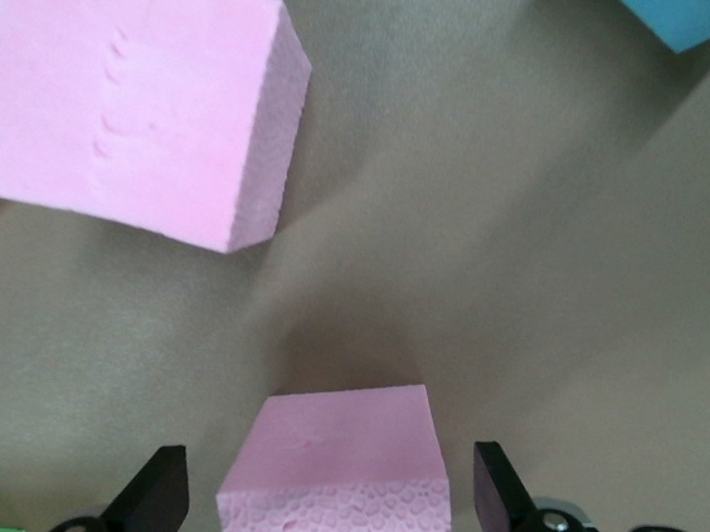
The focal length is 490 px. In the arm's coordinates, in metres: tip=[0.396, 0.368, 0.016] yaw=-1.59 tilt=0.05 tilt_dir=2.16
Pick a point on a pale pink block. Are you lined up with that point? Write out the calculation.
Pale pink block: pixel (336, 487)
Spot straight below the gripper: (331, 452)
Gap right in the image ≈ 0.005 m
Gap up in the image ≈ 0.012 m (measured parallel to the ground, though from here the point appears below the landing spot)
Image right, in the arm's axes = (cos(yaw), sin(yaw)) = (cos(-1.59), sin(-1.59)) = (-0.019, -1.000)
Image up, in the arm's axes = (-sin(yaw), cos(yaw)) = (1.000, -0.019)
Move = gap right × image right + gap up × image up = 0.005 × (-0.019, -1.000) + 0.012 × (1.000, -0.019) = (0.012, -0.005) m
Target = tip + move = (0.396, 0.368) + (0.012, -0.005) = (0.408, 0.363) m
Distance to move = √(0.012² + (-0.005)²) = 0.013 m
Lined up (within 0.02 m)? 0.013 < 0.02, so yes
